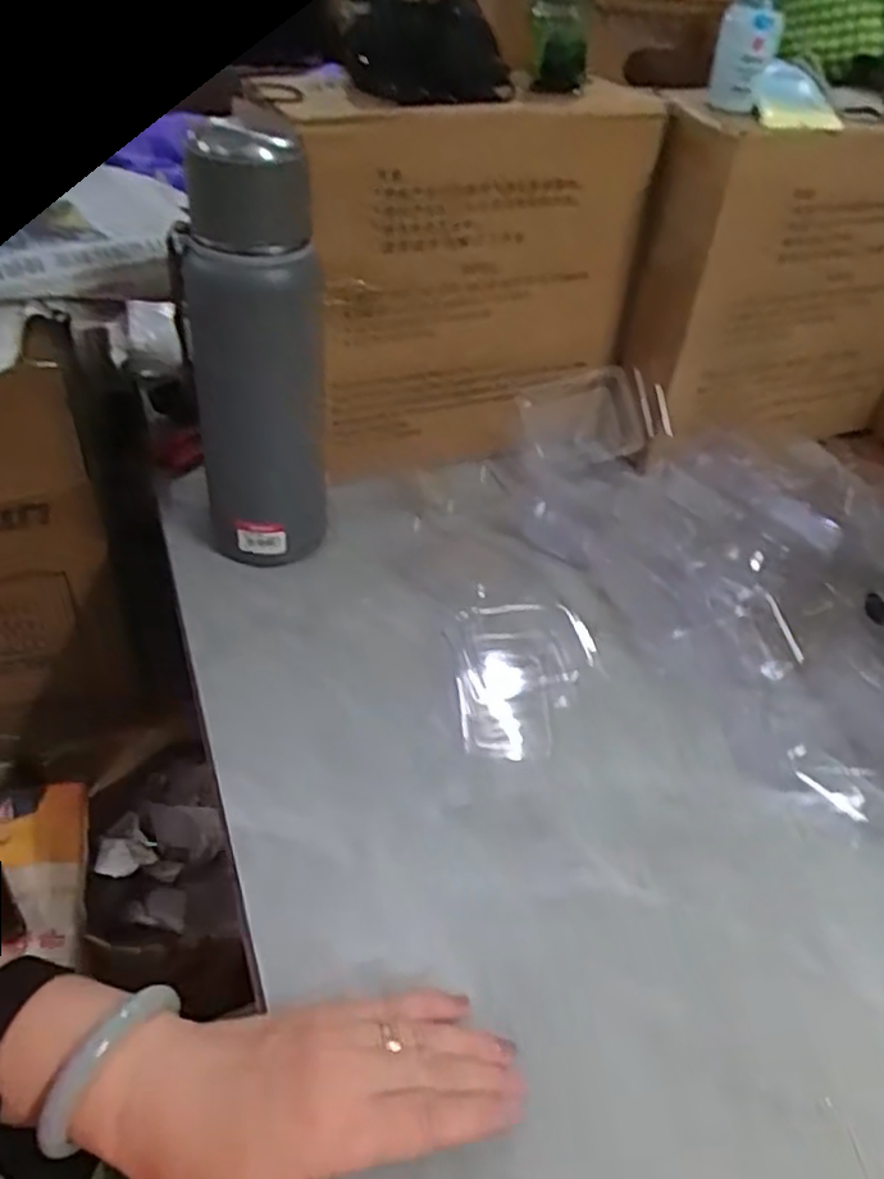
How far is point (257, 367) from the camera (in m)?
0.49
